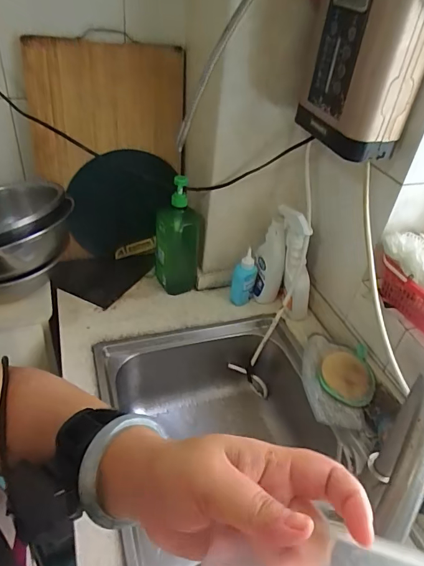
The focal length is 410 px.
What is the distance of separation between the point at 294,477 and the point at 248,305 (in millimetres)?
774

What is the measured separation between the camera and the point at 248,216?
3.078 feet

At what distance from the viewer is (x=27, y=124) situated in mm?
859

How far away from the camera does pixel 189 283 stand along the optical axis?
0.988 metres

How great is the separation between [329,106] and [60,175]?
1.995 feet

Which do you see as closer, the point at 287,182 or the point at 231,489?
the point at 231,489

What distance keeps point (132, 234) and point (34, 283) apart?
10.75 inches

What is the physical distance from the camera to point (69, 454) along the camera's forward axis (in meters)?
0.295

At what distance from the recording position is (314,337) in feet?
2.891

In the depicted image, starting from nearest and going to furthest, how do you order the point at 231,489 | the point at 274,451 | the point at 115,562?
the point at 231,489 < the point at 274,451 < the point at 115,562

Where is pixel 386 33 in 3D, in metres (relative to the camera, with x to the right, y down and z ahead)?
(0.237, -0.338, 0.557)

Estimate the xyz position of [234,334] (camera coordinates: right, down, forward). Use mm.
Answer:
(51, 117, 940)

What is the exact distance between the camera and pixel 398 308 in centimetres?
78.2

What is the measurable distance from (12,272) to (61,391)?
48.7 centimetres

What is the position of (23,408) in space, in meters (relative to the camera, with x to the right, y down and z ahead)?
(-0.164, 0.109, 0.359)

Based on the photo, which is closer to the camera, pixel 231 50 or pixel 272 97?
pixel 231 50

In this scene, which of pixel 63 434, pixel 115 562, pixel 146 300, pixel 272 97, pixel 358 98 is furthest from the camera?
pixel 146 300

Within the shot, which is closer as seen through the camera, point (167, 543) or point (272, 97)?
point (167, 543)

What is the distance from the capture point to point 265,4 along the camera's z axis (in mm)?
609

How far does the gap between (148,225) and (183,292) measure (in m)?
0.190

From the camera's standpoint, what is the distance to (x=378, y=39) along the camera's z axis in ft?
1.859

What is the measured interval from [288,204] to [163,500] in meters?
0.763

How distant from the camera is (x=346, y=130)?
0.656 m
